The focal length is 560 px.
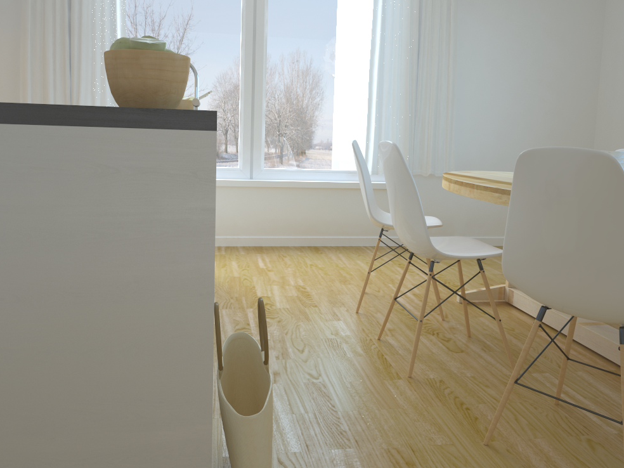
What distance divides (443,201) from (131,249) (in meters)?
4.06

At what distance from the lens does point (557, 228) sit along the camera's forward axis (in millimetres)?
1467

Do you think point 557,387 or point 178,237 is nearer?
point 178,237

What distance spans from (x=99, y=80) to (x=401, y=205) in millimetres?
2904

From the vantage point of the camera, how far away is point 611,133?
4.81 metres

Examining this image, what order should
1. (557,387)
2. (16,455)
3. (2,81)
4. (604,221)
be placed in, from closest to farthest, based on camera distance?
(16,455)
(604,221)
(557,387)
(2,81)

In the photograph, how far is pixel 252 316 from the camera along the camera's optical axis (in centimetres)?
286

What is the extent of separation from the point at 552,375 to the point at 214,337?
142cm

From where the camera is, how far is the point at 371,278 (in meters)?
3.71

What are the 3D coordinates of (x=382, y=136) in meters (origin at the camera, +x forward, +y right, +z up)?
(4.58, 0.58, 0.80)

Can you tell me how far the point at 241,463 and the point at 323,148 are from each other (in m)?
3.67

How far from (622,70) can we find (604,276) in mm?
4018

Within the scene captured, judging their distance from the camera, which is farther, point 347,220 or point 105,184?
point 347,220

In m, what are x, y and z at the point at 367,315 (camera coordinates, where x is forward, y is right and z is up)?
(2.94, 0.29, -0.42)

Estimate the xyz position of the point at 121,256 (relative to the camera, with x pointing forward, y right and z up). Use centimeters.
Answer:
(111, -38, -4)

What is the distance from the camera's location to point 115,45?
4.31 ft

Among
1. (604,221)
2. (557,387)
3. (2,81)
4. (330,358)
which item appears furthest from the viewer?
(2,81)

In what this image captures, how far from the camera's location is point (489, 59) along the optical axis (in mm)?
4721

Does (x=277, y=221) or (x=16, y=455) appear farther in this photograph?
(x=277, y=221)

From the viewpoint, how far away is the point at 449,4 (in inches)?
178

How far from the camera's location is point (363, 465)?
161 centimetres

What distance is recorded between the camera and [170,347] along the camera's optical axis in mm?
1161

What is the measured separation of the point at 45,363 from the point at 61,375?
0.04 m
